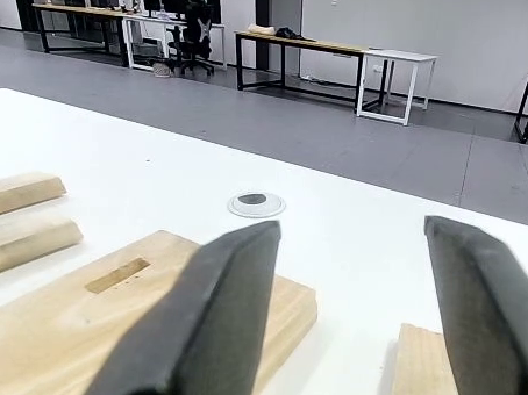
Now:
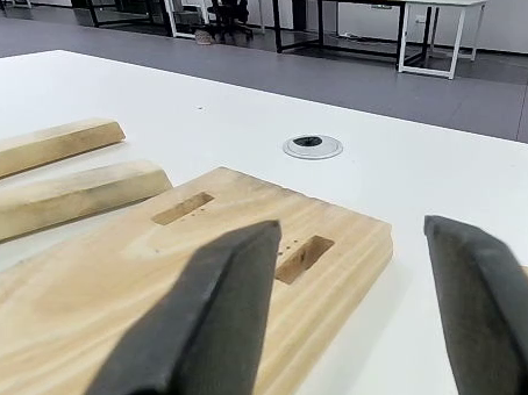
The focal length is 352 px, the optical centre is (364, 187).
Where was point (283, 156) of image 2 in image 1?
[226, 214]
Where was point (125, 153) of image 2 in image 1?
[62, 209]
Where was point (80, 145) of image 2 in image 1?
[17, 201]
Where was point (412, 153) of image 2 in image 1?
[349, 213]
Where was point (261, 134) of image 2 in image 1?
[206, 190]
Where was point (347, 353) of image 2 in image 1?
out of view
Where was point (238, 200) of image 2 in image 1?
[173, 267]
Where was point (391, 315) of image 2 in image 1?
[308, 377]
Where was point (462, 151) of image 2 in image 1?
[395, 211]
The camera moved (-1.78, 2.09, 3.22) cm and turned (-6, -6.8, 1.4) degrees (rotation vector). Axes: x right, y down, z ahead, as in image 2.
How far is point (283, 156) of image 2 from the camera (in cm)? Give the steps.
Match in image 1: (226, 214)
Lens distortion: small
Without the rotation = (226, 214) rotated by (6, 6.8, -1.4) degrees = (273, 179)
Parallax in y = 179 - 156 = 23 px
Pixels from centre = 179 - 187 = -8 px
Depth = (focal length * move down - pixels from centre * move ahead) / parallax = (352 * 2.09 - (-8) * 3.22) / 23 = (735.68 - (-25.76)) / 23 = 761.44 / 23 = 33.1 cm
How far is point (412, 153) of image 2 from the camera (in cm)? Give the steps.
Match in image 1: (349, 213)
Lens distortion: small
Without the rotation = (349, 213) rotated by (6, 6.8, -1.4) degrees = (391, 176)
Parallax in y = 176 - 153 = 23 px
Pixels from centre = 176 - 187 = -11 px
Depth = (focal length * move down - pixels from centre * move ahead) / parallax = (352 * 2.09 - (-11) * 3.22) / 23 = (735.68 - (-35.42)) / 23 = 771.1 / 23 = 33.5 cm
